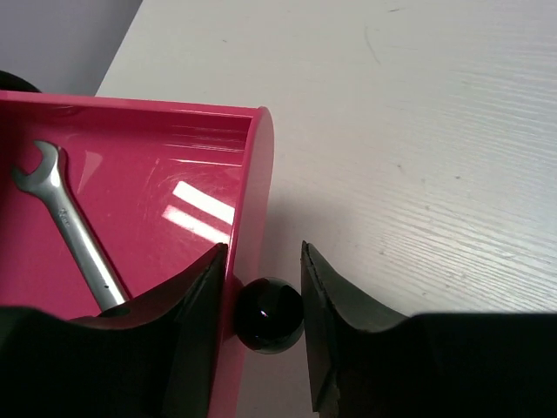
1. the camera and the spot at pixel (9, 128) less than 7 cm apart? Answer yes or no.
no
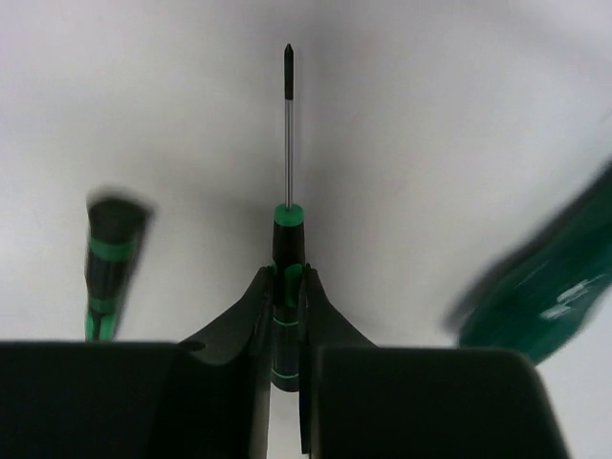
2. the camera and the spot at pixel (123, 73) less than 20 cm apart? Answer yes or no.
yes
